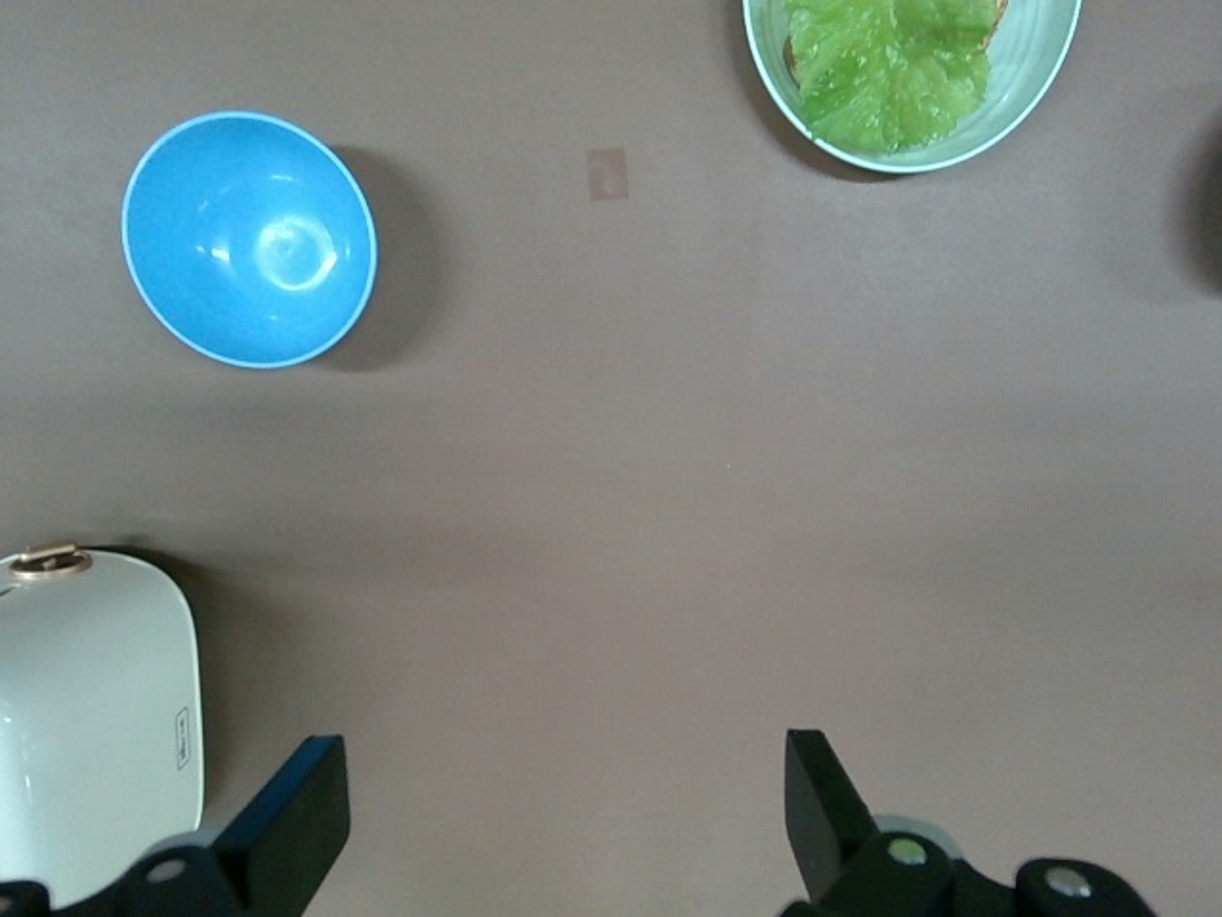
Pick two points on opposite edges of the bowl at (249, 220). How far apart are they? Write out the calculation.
Real size ≈ 13.3 cm
Edges: (249, 113), (249, 365)
Apparent size = 365 − 113 = 252 px
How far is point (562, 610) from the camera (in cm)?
51.3
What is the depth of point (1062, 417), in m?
0.50
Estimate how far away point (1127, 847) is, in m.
0.58
